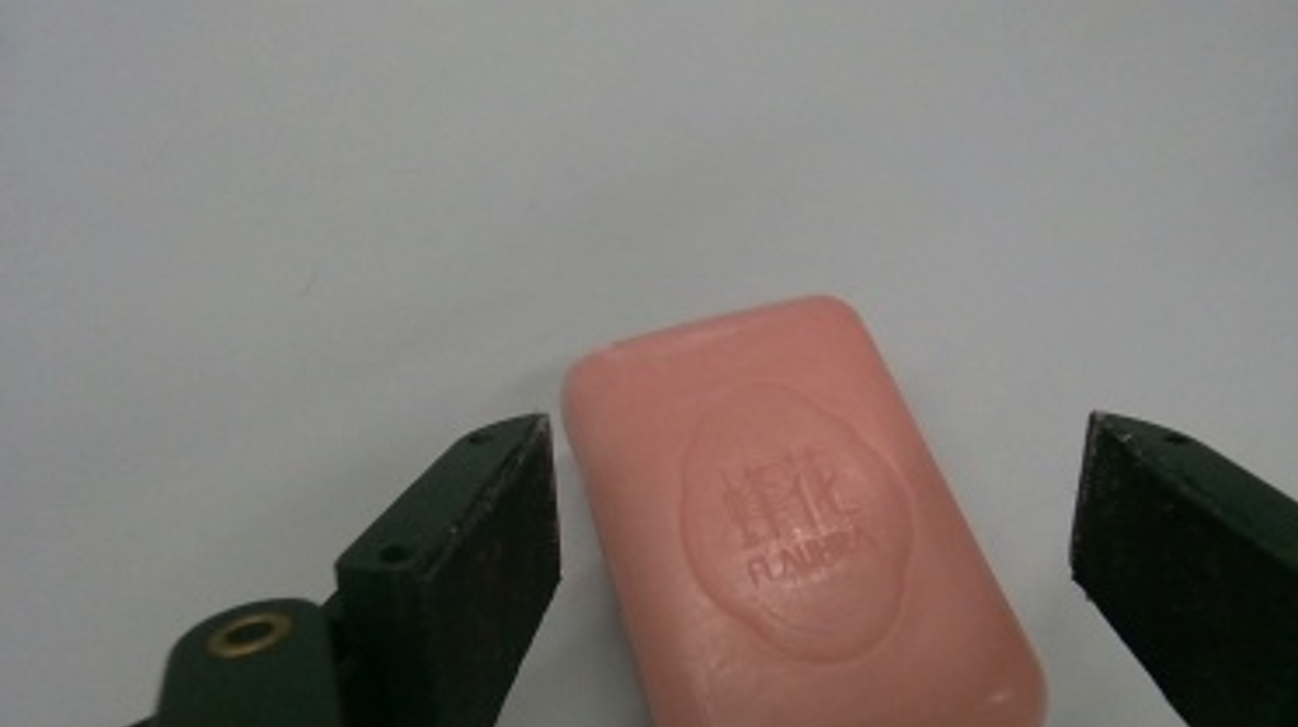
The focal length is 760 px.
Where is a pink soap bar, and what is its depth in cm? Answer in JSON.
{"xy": [843, 676], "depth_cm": 9.9}
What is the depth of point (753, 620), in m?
0.101
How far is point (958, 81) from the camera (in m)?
0.202
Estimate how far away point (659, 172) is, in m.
0.177
